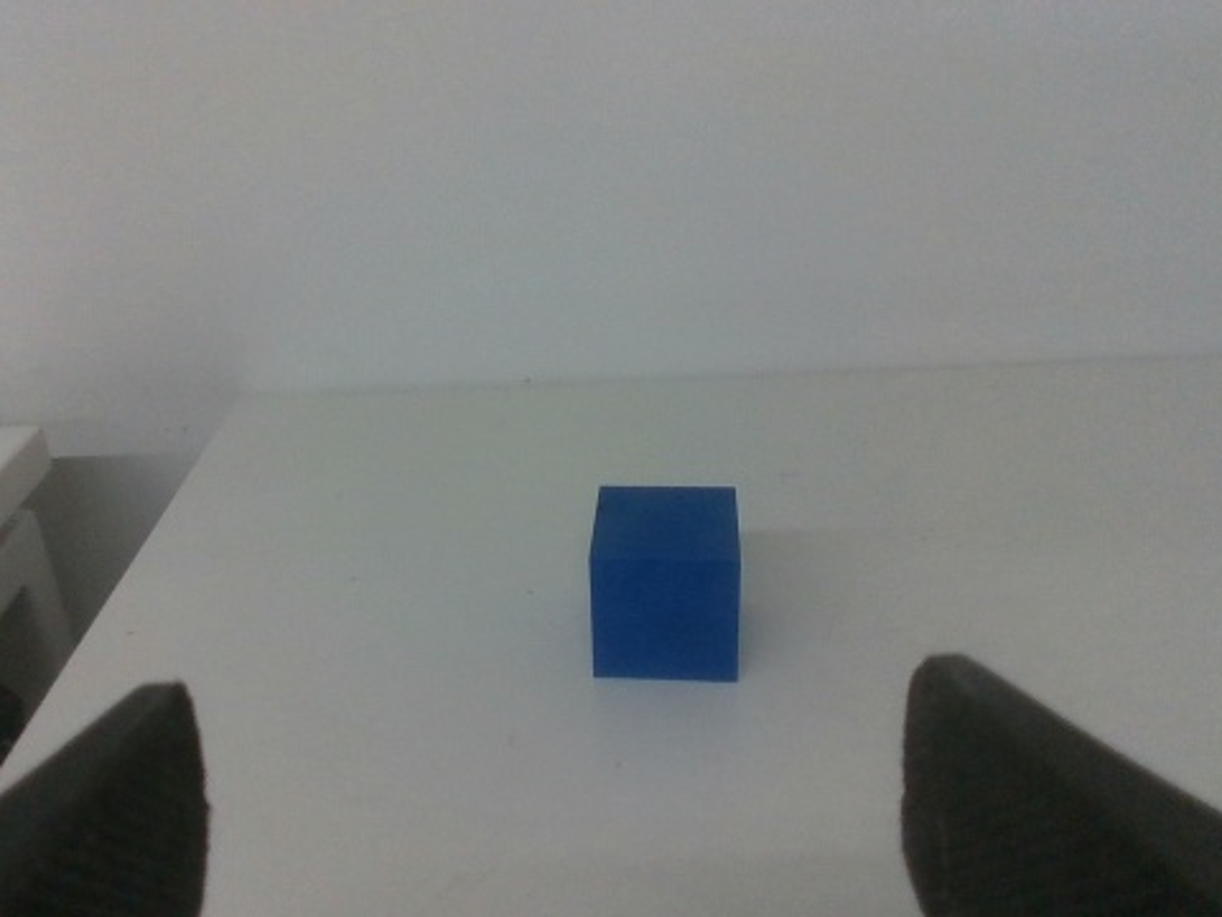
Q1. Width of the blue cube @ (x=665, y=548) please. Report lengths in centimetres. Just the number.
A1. 5.0

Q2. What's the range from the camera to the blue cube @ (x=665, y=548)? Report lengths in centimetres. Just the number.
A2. 38.9

